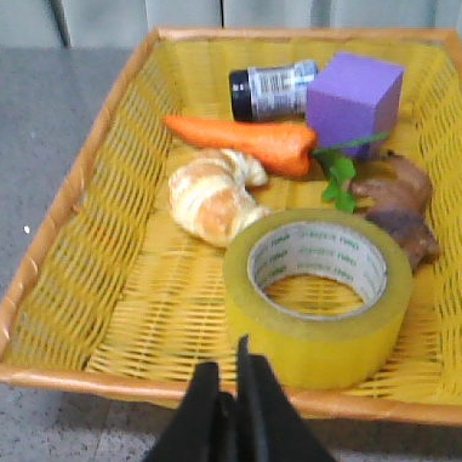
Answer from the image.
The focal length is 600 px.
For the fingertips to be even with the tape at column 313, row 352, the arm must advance 17.9 cm.
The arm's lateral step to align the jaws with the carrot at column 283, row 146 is 4.3 cm right.
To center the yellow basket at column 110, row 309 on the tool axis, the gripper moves 7.8 cm left and 10.8 cm down.
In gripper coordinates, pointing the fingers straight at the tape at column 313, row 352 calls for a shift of 4.4 cm right and 9.5 cm down.
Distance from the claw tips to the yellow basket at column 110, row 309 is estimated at 28.6 cm.
